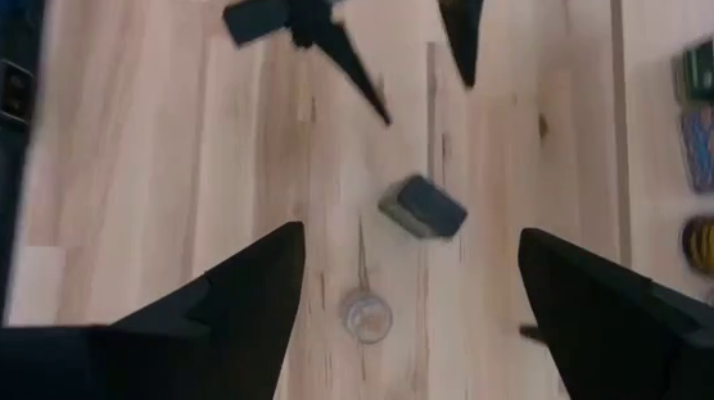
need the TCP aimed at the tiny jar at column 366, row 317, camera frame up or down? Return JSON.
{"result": "down"}
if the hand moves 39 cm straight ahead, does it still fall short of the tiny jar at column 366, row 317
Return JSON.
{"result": false}
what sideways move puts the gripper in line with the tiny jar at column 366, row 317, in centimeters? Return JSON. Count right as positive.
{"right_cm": -1.8}
